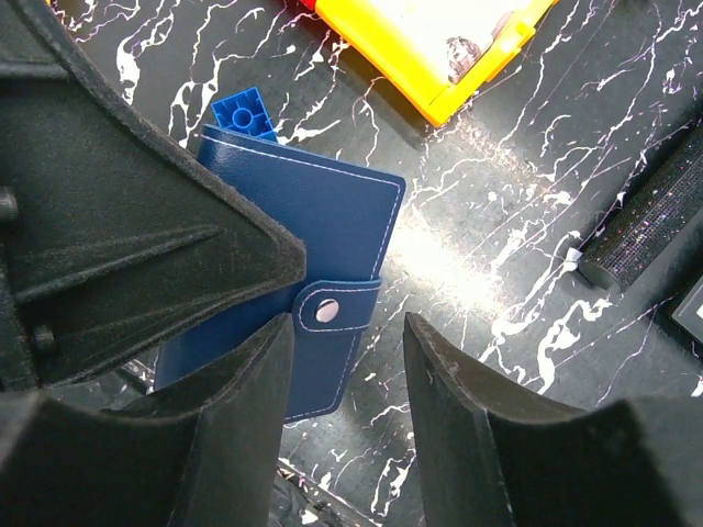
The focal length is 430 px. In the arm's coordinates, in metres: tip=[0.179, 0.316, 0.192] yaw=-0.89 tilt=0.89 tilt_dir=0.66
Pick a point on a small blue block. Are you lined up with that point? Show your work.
Small blue block: at (240, 112)
Where the gripper would land if lowered vertically: (347, 321)
Error right in the picture ≈ -0.069 m
Error up in the picture ≈ 0.126 m
Picture right, in the arm's axes = (cos(yaw), sin(yaw)) = (cos(-0.89), sin(-0.89)) = (0.629, -0.777)
Picture up, in the arm's axes = (-sin(yaw), cos(yaw)) = (0.777, 0.629)
Move = error right × picture right + error up × picture up = -0.069 × (0.629, -0.777) + 0.126 × (0.777, 0.629) = (0.055, 0.133) m
New position = tip + move = (0.179, 0.316) + (0.055, 0.133) = (0.234, 0.449) m
Distance to move = √(0.055² + 0.133²) = 0.144 m
Lined up (within 0.02 m)? 0.144 ≥ 0.02, so no
